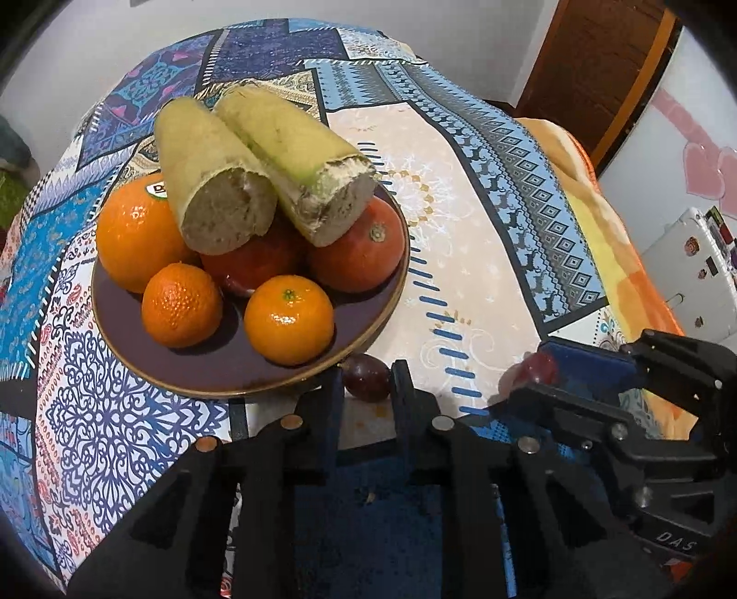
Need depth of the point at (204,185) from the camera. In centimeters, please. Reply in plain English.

About 6.1 cm from the camera.

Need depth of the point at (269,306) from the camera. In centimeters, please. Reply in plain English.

About 9.5 cm from the camera.

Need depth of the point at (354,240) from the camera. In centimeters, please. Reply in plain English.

About 11.2 cm from the camera.

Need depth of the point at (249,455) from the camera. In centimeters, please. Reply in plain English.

About 6.3 cm from the camera.

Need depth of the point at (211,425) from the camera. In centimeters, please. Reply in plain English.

About 9.7 cm from the camera.

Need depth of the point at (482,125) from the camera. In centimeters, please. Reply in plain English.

About 21.0 cm from the camera.

